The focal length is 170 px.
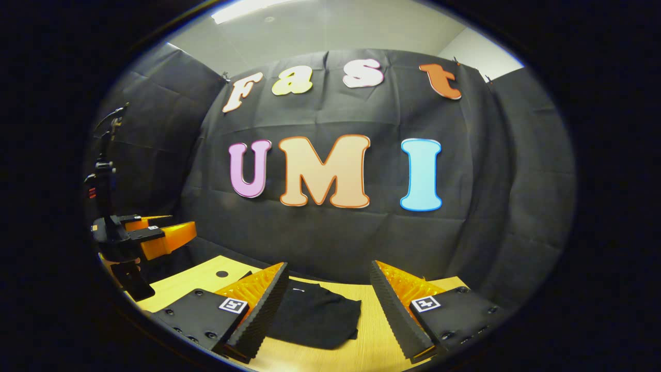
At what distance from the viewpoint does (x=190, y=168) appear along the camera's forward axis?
79.6 cm

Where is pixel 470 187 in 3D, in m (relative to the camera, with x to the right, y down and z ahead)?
(0.538, -0.062, 0.467)

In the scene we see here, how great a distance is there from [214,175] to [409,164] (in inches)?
36.87

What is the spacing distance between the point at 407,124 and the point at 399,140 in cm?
8.8

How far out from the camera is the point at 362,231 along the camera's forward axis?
0.595 m

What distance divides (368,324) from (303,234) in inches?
17.67

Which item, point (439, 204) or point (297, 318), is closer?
point (297, 318)

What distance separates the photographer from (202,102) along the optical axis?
0.667 metres

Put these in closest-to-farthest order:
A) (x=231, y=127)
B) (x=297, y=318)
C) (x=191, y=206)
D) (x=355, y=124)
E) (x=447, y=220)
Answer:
(x=297, y=318) < (x=447, y=220) < (x=355, y=124) < (x=231, y=127) < (x=191, y=206)

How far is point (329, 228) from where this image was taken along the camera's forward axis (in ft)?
2.062

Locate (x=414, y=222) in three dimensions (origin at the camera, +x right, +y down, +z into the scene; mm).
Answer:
(312, 82, 539)

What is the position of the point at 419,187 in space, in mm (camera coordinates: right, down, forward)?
(325, -60, 530)

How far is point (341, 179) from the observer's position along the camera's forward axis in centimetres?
60.7

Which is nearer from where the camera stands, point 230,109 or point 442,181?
point 442,181

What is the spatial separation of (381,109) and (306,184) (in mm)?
451

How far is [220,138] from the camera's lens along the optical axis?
0.757m

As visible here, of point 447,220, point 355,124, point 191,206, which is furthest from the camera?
point 191,206

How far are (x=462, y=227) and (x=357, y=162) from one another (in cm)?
49.3

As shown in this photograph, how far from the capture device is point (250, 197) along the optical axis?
0.714 m

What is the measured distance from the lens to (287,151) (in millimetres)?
654

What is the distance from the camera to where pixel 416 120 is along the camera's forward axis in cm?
51.5

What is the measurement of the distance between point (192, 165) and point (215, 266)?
2.347ft
